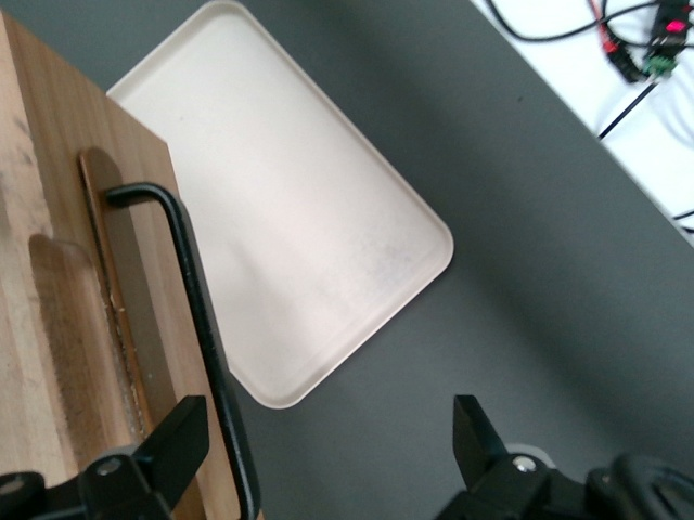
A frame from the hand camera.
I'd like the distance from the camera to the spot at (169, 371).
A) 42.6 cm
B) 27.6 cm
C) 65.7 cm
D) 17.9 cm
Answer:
D
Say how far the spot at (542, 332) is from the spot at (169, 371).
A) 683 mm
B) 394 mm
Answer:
B
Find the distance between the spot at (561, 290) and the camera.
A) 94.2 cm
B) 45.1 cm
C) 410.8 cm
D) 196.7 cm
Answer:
B
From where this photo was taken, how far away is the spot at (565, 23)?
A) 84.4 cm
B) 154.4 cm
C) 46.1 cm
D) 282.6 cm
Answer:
C
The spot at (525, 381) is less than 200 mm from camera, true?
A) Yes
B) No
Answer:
B
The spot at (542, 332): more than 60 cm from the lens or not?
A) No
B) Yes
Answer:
A
